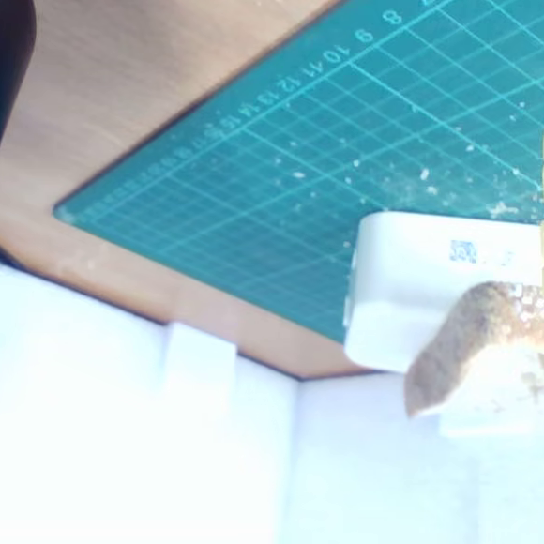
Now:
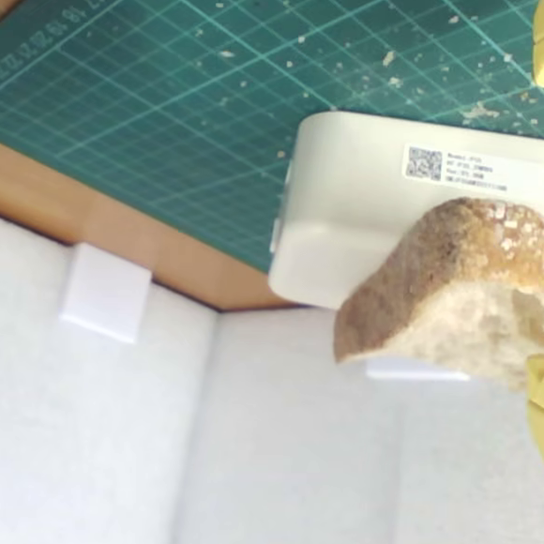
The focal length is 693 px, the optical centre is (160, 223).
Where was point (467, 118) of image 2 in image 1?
[493, 213]
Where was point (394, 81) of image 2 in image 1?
[431, 189]
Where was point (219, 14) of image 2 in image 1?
[292, 149]
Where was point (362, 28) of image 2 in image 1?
[402, 155]
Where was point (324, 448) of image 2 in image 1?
[407, 504]
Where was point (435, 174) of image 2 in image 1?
[472, 259]
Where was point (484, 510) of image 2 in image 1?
out of view
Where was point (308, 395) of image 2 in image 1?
[388, 455]
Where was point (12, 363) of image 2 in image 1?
[121, 430]
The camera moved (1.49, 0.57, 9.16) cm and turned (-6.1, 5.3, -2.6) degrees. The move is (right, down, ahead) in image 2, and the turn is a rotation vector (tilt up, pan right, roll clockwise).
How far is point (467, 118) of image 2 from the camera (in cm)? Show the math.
In image 1: (493, 213)
Lens distortion: small
With the camera's turn undone = (493, 213) rotated by (6.1, -5.3, 2.6) degrees = (421, 154)
Disparity in x = 421 - 467 = -46 px
Pixels from centre = 421 - 160 = 261 px
Depth = (focal length × move right - pixels from centre × move ahead) / disparity = (693 × 1.49 - 261 × 9.16) / (-46) = (1032.57 - 2390.76) / (-46) = -1358.19 / (-46) = 29.5 cm
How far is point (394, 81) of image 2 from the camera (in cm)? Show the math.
In image 1: (431, 189)
Lens distortion: small
With the camera's turn undone = (431, 189) rotated by (6.1, -5.3, 2.6) degrees = (365, 127)
Disparity in y = 127 - 81 = 46 px
Pixels from centre = 127 - 223 = -96 px
Depth = (focal length × move down - pixels from centre × move ahead) / disparity = (693 × 0.57 - (-96) × 9.16) / 46 = (395.01 - (-879.36)) / 46 = 1274.37 / 46 = 27.7 cm
